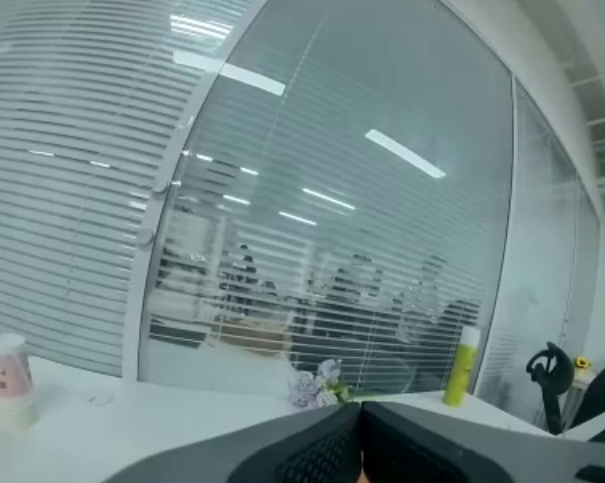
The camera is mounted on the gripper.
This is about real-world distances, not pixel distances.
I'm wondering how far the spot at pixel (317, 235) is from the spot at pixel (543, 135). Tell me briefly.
Just about 155 centimetres.

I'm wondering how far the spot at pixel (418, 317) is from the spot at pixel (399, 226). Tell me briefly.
Just about 26 centimetres.

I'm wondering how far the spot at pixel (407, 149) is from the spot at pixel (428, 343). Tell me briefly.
Just about 57 centimetres.

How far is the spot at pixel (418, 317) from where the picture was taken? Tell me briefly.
Around 60 centimetres.

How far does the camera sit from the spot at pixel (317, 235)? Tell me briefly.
54 centimetres, roughly.

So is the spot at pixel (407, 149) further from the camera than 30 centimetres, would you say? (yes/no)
yes

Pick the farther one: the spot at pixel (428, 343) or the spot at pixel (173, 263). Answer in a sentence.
My answer is the spot at pixel (428, 343).

